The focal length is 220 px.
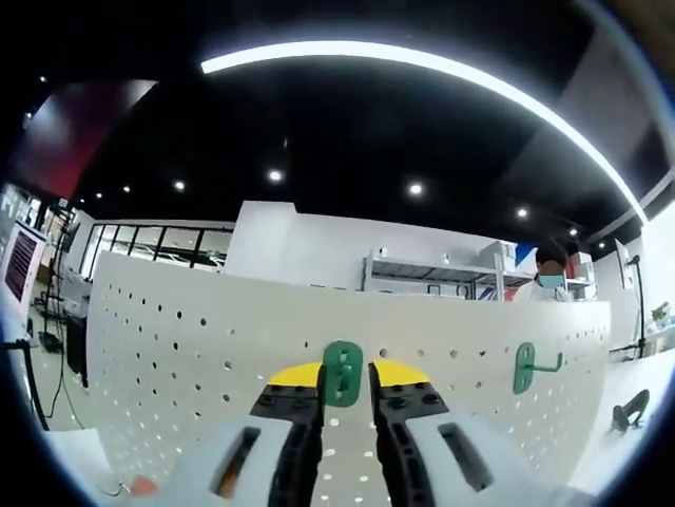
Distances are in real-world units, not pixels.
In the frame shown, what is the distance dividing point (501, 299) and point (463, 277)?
56.4 centimetres

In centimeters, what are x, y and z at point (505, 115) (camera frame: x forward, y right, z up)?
(138.2, 157.3, 138.4)

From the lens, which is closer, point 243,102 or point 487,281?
point 243,102

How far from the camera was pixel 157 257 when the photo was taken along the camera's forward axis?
315.4cm

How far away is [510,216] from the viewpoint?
103.25 inches

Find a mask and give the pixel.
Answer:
(548, 277)

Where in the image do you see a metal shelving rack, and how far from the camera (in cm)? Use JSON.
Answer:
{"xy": [432, 277], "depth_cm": 244.1}

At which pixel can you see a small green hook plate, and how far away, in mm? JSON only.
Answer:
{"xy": [343, 372], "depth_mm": 124}

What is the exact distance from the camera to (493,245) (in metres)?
2.381

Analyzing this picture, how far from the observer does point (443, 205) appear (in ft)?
8.953

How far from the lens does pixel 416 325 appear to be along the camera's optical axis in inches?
5.43

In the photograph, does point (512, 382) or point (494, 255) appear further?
point (494, 255)

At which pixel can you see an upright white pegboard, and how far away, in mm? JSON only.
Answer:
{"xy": [190, 349], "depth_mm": 129}

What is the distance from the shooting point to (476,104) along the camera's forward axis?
1.400 metres

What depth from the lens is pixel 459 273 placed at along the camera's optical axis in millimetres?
2233

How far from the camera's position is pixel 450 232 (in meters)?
2.899

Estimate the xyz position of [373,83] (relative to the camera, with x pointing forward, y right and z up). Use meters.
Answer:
(1.480, 0.265, 1.509)

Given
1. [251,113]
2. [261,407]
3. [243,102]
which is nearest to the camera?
[261,407]

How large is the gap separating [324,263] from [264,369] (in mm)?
2529

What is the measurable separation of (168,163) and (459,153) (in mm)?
3901

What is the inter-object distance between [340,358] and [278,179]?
111.67 inches
